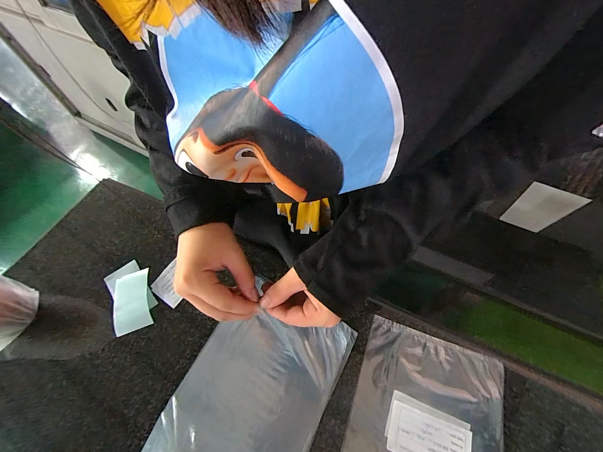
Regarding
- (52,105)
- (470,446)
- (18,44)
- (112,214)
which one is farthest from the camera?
(52,105)

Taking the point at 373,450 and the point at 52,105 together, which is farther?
the point at 52,105

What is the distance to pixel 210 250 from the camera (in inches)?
8.89

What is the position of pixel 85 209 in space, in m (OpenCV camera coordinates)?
(-0.451, -0.034, 0.531)

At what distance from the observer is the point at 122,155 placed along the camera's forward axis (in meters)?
1.42

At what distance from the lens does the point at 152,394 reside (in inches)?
14.62

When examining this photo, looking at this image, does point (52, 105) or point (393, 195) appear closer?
point (393, 195)

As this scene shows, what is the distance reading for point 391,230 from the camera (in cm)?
21.6

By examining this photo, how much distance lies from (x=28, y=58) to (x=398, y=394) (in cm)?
206.0

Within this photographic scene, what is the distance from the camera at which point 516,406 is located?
0.36 metres

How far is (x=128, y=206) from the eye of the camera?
21.47 inches

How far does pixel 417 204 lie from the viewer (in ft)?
0.69

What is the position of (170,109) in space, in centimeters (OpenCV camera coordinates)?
(-11.6, -10.3, 22.5)

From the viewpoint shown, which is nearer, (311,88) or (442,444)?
(311,88)

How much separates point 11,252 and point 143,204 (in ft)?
4.19

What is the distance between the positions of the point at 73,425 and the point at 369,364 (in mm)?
427

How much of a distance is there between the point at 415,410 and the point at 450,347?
10.6 centimetres

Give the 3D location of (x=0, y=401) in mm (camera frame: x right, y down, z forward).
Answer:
(-427, 249, 360)

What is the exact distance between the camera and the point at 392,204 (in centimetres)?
21.8

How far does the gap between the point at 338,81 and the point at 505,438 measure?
1.626ft

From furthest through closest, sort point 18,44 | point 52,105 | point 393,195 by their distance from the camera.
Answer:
point 52,105 > point 18,44 > point 393,195

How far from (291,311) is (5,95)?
277.3 cm

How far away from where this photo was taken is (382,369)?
0.38 m
